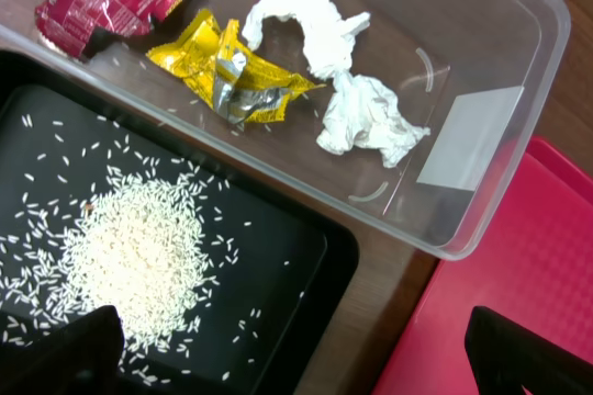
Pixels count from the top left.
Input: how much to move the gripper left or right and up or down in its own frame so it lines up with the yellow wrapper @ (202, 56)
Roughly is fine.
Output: 7 centimetres left / 5 centimetres up.
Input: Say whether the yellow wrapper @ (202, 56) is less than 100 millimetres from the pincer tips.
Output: No.
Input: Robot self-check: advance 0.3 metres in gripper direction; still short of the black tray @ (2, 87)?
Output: No.
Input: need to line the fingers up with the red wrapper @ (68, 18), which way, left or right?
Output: Left.
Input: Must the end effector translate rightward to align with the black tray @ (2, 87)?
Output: No.
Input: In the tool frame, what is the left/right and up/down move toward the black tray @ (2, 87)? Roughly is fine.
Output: 18 centimetres left / 4 centimetres up.
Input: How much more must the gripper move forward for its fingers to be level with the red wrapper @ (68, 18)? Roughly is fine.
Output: 17 centimetres.
